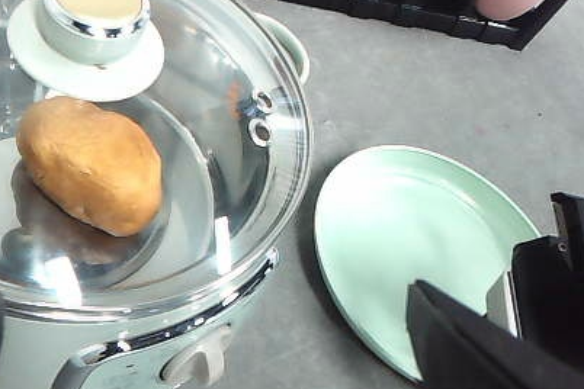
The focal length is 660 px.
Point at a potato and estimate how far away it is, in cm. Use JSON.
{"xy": [90, 158], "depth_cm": 34.5}
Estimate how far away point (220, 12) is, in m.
0.398
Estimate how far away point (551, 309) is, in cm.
31.4
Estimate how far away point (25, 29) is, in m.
0.292
